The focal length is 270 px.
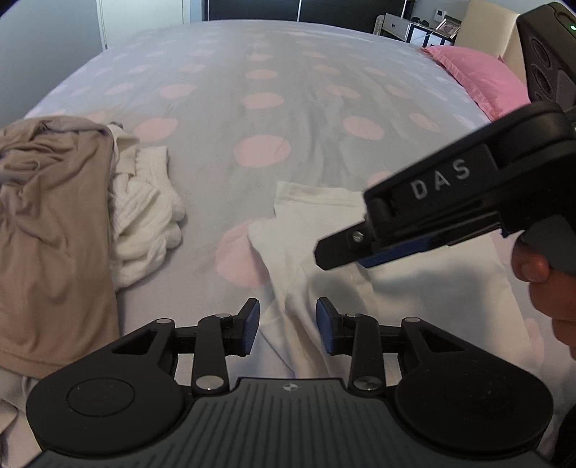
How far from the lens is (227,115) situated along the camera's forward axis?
1.263 feet

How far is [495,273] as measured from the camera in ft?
0.769

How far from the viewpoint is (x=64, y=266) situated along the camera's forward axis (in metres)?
0.152

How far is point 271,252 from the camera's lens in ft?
0.746

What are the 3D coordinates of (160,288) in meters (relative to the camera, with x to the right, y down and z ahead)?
(-0.113, 0.042, 0.213)

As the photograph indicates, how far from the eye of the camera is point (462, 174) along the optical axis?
0.070 meters

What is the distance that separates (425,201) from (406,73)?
2.920 ft

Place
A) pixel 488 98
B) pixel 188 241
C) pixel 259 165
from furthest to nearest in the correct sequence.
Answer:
1. pixel 488 98
2. pixel 259 165
3. pixel 188 241

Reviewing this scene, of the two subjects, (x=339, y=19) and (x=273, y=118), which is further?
(x=339, y=19)

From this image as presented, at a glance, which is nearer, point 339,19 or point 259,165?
point 259,165

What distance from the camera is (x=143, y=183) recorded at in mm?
232

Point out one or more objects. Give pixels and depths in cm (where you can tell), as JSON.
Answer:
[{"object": "pink pillow", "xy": [482, 79], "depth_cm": 69.1}, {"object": "white ribbed knit", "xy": [148, 216], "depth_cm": 22.1}, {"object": "bed", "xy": [288, 90], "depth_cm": 46.7}, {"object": "tan garment", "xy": [50, 223]}]

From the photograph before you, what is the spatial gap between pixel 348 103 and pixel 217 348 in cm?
50.4

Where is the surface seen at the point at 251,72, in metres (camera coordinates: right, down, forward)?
(-0.087, -0.379, 0.518)

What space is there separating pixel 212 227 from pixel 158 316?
3.99 inches

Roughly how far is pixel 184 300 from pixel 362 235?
159 millimetres

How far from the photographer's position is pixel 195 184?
0.945 feet

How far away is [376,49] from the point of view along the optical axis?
86.3cm
